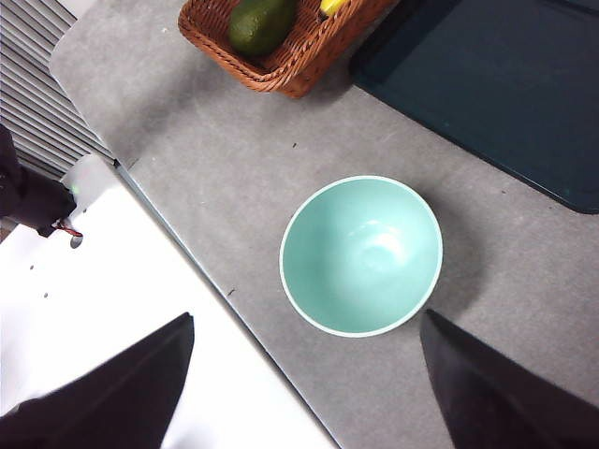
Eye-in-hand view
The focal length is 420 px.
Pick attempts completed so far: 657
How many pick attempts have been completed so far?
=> 657 pick attempts
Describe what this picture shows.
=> A light teal bowl sits on a grey surface near a dark tray and a brown woven basket holding a dark green avocado and something yellow, with a white surface at the left and dark gripper fingers at the bottom.
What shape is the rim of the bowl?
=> The rim of the bowl is round.
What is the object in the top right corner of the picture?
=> It is a dark, flat tray.
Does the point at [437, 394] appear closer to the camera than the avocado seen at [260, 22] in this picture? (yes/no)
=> yes
